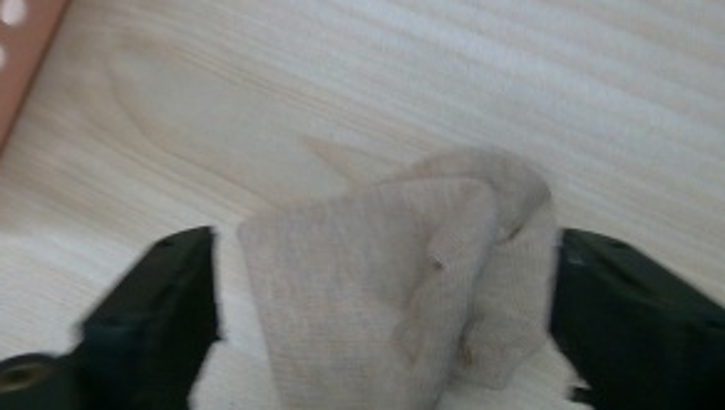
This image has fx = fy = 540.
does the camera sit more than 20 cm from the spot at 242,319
no
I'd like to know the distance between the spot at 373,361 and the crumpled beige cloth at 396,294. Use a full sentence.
The Euclidean distance from the spot at 373,361 to the crumpled beige cloth at 396,294 measures 2 cm.
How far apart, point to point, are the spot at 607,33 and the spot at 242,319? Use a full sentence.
The Euclidean distance from the spot at 607,33 to the spot at 242,319 measures 14 cm.
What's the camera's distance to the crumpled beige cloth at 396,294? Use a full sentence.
The camera is separated from the crumpled beige cloth at 396,294 by 17 cm.
